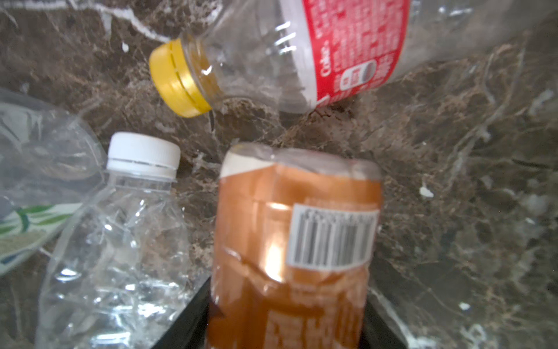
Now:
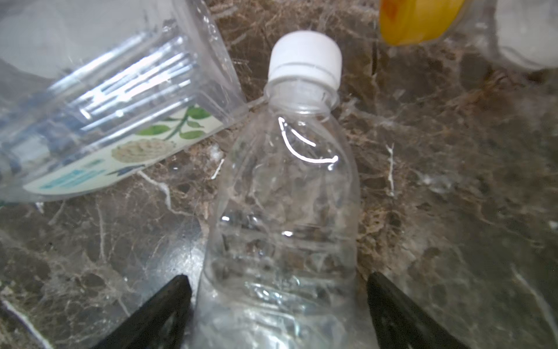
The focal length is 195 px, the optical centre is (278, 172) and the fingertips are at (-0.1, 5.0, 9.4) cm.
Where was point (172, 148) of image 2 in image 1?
[44, 233]
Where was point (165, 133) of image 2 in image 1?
[14, 229]
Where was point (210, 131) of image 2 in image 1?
[73, 211]
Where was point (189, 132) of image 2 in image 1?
[46, 220]
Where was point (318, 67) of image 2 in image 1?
[136, 161]
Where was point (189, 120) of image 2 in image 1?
[30, 215]
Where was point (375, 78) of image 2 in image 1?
[214, 133]
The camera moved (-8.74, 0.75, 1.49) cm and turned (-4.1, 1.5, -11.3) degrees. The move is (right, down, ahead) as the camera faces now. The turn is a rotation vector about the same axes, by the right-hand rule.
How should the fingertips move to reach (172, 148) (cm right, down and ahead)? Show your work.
In image 1: (44, 233)
Lens distortion: small
Without the rotation = (44, 233) rotated by (4.1, -1.5, 11.3) degrees = (28, 172)
Parallax in x = 28 - 172 = -144 px
Pixels from centre = 28 - 278 = -250 px
Depth = (focal length × move right - pixels from centre × move ahead) / parallax = (195 × (-8.74) - (-250) × 1.49) / (-144) = (-1704.3 - (-372.5)) / (-144) = -1331.8 / (-144) = 9.2 cm
Right of the camera = (x - centre x) × depth / focal length = (172 - 278) × 9.2 / 195 = -5.0 cm
Down from the camera = (y - centre y) × depth / focal length = (148 - 172) × 9.2 / 195 = -1.1 cm
From the fingertips = (right, down, depth) - fingertips = (-5.0, -1.1, 9.2) - (-0.1, 5.0, 9.4) = (-4.9, -6.1, -0.2) cm
Between the fingers? no
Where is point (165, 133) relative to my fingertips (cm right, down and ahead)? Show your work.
In image 1: (14, 229)
Lens distortion: small
Without the rotation = (14, 229) rotated by (4.1, -1.5, 11.3) degrees = (-3, 162)
Parallax in x = -3 - 165 = -168 px
Pixels from centre = -3 - 278 = -281 px
Depth = (focal length × move right - pixels from centre × move ahead) / parallax = (195 × (-8.74) - (-281) × 1.49) / (-168) = (-1704.3 - (-418.69)) / (-168) = -1285.61 / (-168) = 7.7 cm
Right of the camera = (x - centre x) × depth / focal length = (165 - 278) × 7.7 / 195 = -4.5 cm
Down from the camera = (y - centre y) × depth / focal length = (133 - 172) × 7.7 / 195 = -1.5 cm
From the fingertips = (right, down, depth) - fingertips = (-4.5, -1.5, 7.7) - (-0.1, 5.0, 9.4) = (-4.4, -6.5, -1.7) cm
Between the fingers? no
